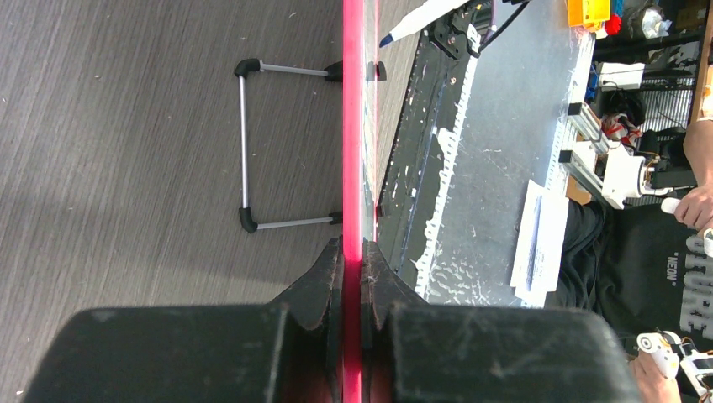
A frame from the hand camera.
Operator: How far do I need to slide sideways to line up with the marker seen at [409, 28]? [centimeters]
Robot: Around 2.7 centimeters to the right.
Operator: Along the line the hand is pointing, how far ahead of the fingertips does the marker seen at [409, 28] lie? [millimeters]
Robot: 82 millimeters or so.
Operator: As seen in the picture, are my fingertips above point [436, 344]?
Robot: Yes.
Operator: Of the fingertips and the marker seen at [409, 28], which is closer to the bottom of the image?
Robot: The fingertips are closer to the bottom edge than the marker seen at [409, 28].
